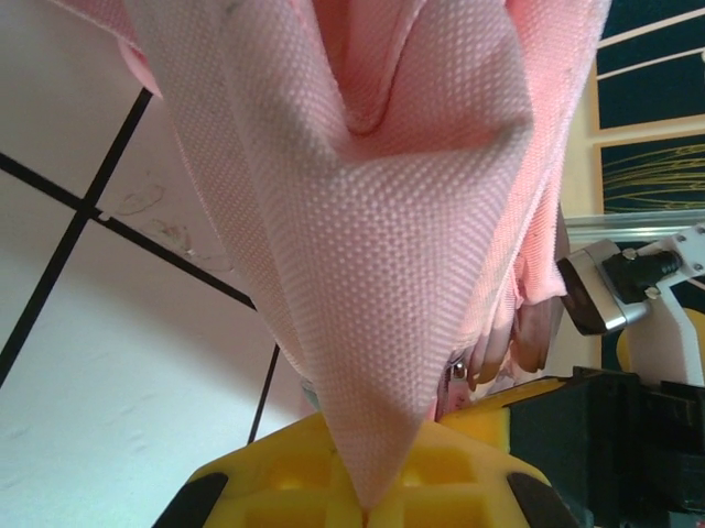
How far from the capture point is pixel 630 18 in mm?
535

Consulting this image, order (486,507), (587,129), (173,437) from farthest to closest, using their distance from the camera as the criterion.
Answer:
(587,129) > (173,437) > (486,507)

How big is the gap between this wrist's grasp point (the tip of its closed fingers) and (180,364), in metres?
0.087

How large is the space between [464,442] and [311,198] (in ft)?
0.162

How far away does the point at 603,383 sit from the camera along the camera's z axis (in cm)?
18.7

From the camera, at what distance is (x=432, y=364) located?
0.058 metres

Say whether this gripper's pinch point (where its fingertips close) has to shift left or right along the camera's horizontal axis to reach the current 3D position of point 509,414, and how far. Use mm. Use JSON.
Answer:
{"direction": "right", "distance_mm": 67}

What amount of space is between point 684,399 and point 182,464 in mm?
190

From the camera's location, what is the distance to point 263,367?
19.2 centimetres

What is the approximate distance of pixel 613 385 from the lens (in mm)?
187

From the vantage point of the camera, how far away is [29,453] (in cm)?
11.4

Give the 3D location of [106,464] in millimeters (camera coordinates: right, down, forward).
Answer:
(-74, 60, 131)

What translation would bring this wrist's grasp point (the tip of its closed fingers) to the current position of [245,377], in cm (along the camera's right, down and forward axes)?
(-4.5, 1.2, 8.8)

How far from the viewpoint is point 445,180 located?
51mm

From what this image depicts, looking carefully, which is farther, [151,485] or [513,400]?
[513,400]

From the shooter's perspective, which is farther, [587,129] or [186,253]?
[587,129]

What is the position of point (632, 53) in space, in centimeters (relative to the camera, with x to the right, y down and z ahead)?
(37.6, -28.5, 57.5)

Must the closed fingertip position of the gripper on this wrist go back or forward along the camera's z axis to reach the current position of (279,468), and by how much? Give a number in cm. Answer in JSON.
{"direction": "back", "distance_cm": 2.4}

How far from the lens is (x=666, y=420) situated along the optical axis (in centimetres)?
17.3

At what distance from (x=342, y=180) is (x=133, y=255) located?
0.113 meters

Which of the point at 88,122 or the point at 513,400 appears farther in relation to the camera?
the point at 513,400

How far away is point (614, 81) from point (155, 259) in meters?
0.698

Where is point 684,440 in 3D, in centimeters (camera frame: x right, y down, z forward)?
(12.8, 6.6, 16.5)

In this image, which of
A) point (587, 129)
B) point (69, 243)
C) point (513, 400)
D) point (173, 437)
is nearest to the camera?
point (69, 243)

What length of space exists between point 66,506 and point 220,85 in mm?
130

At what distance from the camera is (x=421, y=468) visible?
7.1cm

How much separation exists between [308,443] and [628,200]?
3.145 ft
